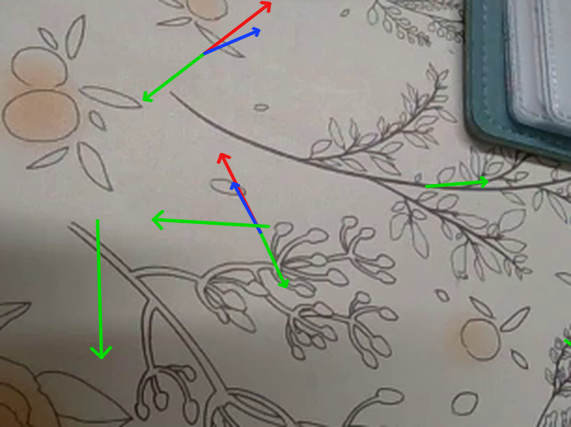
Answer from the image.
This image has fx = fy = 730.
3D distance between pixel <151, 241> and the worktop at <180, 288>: 1 centimeter
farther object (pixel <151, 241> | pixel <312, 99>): Pixel <312, 99>
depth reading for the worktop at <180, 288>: 13 centimeters
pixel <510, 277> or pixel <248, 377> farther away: Pixel <510, 277>
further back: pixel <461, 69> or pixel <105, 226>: Pixel <461, 69>
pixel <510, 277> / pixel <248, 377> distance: 6 centimeters
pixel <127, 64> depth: 15 centimeters
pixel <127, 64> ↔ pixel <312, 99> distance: 4 centimeters
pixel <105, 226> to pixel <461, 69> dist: 9 centimeters
